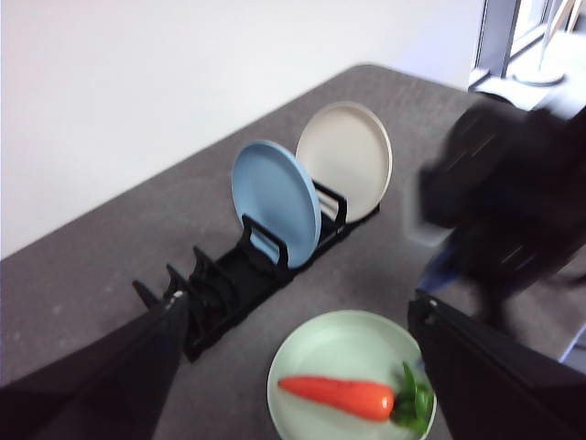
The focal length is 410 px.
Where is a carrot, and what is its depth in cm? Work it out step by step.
Position in the image: (364, 399)
Edges: (278, 382), (393, 405)
Span in the image = √((393 - 278)² + (405 - 382)²) = 117 px
Real span ≈ 14.0 cm
Depth = focal length × real span / span in the image = 410 × 14.0 / 117 = 49.1 cm
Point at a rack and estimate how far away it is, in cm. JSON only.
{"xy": [224, 288], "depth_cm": 62.7}
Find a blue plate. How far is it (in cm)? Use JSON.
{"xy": [273, 190], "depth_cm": 64.9}
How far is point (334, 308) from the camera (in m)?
0.61
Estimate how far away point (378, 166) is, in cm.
67.2
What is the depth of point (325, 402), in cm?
49.3
